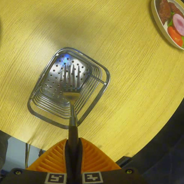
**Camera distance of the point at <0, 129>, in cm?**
24.2 cm

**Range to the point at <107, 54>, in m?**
0.246 m

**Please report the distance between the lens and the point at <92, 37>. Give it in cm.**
22.7 cm

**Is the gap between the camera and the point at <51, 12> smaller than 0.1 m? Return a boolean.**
False

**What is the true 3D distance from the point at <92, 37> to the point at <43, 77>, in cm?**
13.1 cm

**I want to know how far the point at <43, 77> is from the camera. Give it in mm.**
224 mm

